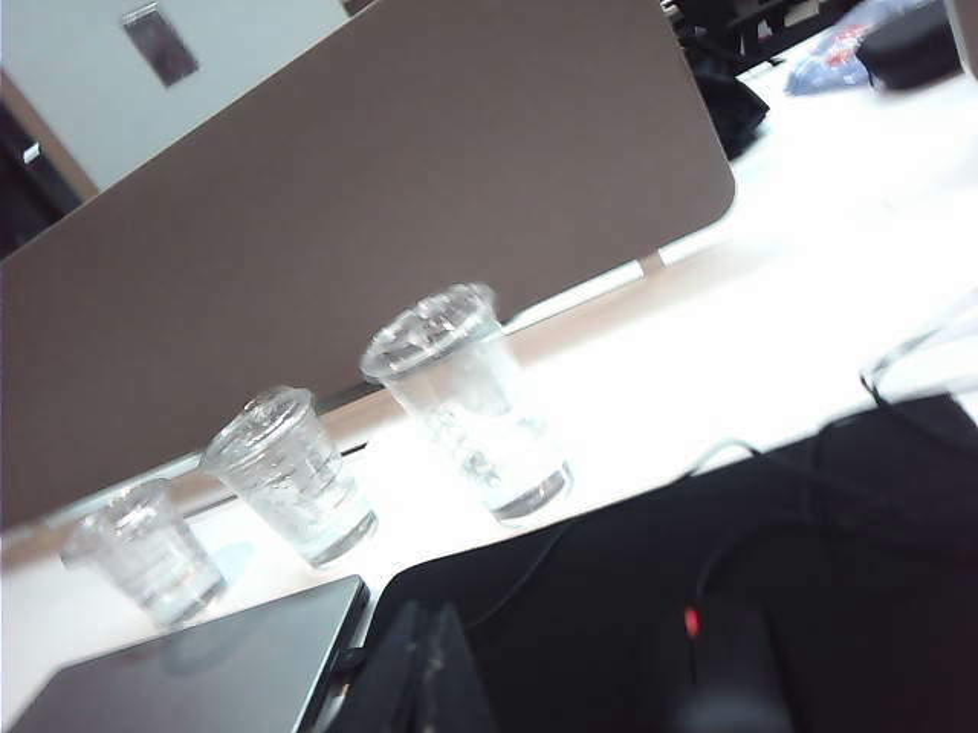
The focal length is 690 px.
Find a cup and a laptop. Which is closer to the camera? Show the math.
Cup: pixel (443, 358), depth ≈ 39.5 cm
Laptop: pixel (249, 671), depth ≈ 44.1 cm
Comparison: 39.5 < 44.1
Answer: cup
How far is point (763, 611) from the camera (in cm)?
30.3
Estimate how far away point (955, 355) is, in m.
0.387
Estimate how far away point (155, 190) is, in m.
0.704
